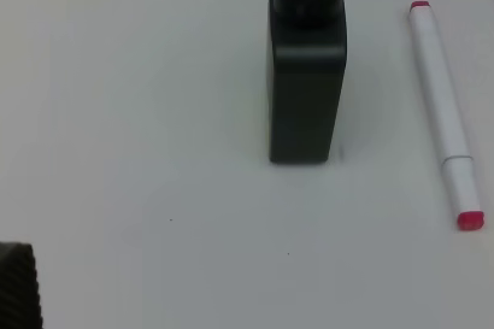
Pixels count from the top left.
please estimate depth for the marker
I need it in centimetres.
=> 42cm from the camera.
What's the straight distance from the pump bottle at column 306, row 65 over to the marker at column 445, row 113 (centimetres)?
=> Straight line: 12cm.
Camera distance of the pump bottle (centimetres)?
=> Depth: 33cm.
